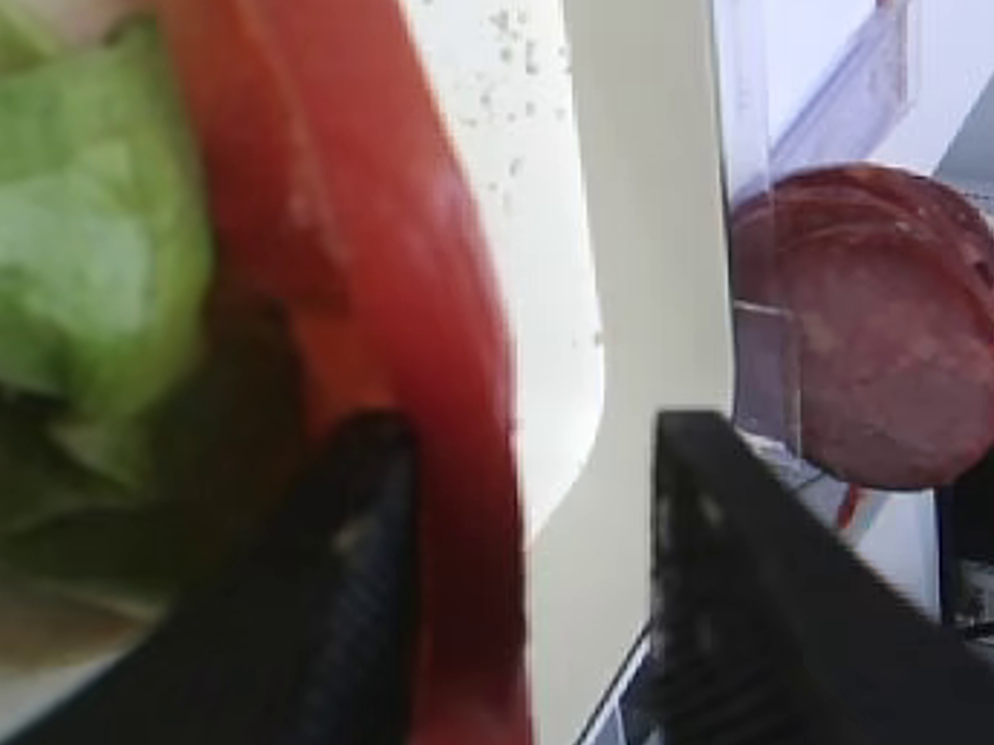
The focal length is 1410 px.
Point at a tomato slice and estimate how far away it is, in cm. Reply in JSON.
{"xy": [342, 206], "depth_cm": 10.4}
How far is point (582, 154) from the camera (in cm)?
25.6
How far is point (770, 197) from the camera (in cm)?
26.9
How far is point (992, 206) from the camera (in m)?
1.801
